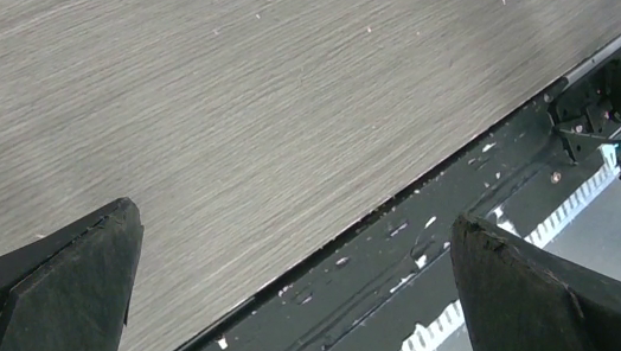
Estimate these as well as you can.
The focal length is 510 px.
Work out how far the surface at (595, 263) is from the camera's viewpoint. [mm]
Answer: Somewhere near 539 mm.
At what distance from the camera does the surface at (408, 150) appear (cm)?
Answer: About 43 cm.
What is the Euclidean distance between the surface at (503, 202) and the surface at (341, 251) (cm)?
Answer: Roughly 17 cm.
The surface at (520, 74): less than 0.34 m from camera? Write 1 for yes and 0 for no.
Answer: 0
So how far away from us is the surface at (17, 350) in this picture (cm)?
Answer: It's roughly 8 cm from the lens.
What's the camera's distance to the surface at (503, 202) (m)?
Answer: Its depth is about 0.47 m.
